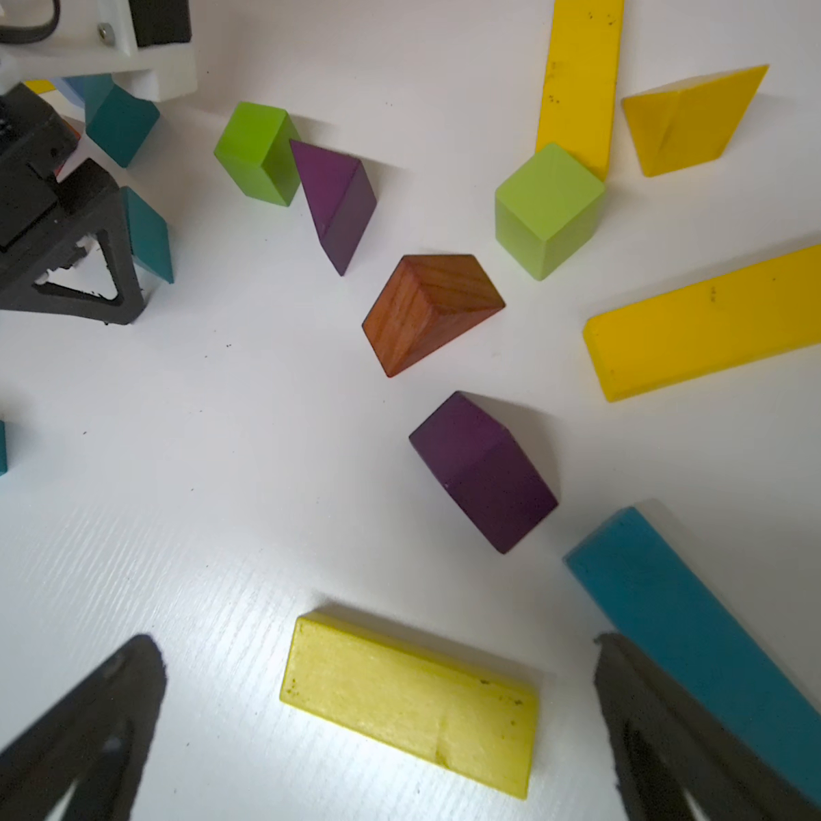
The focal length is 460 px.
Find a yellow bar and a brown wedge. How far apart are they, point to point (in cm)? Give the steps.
Yellow bar: pixel (406, 705), depth ≈ 16.1 cm
Brown wedge: pixel (427, 310), depth ≈ 17.8 cm
Offset across the image ≈ 13.2 cm
Depth offset = 17.8 − 16.1 = 1.7 cm
Straight-line distance = √(offset across the image² + depth offset²) = √(13.2² + 1.7²) = 13.3 cm
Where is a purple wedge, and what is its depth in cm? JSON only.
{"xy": [482, 469], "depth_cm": 16.2}
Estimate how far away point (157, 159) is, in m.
0.276
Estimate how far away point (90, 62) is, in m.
0.184
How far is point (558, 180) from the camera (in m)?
0.177
